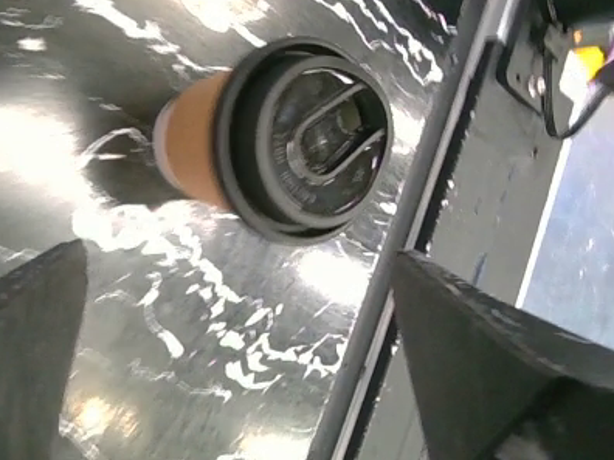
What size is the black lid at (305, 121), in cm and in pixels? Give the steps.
True span ≈ 8.0 cm
Edge pixels: (256, 229), (338, 52)
Span in pixels = √((338 − 256)² + (229 − 52)²) = 195 px
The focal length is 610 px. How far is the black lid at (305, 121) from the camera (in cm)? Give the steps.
Distance from the camera = focal length × true span / span in pixels = 610 × 8.0 / 195 = 25.0 cm
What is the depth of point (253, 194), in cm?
24.2
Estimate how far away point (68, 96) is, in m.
0.29
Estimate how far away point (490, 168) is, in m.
0.47
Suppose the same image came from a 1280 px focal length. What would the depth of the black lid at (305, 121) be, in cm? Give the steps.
Distance from the camera = focal length × true span / span in pixels = 1280 × 8.0 / 195 = 52.5 cm
